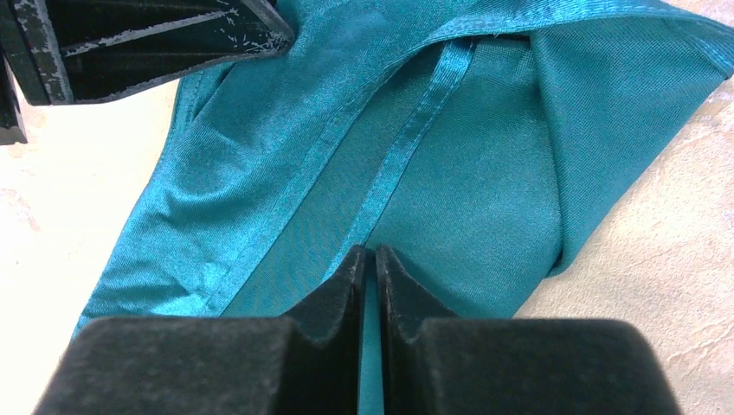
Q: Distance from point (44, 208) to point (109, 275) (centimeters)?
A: 7.4
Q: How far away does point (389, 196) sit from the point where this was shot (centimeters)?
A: 14.7
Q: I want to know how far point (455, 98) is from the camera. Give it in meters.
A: 0.137
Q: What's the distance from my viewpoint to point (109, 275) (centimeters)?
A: 17.5
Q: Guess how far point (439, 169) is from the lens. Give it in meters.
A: 0.141
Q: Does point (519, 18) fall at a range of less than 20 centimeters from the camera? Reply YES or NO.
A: YES.
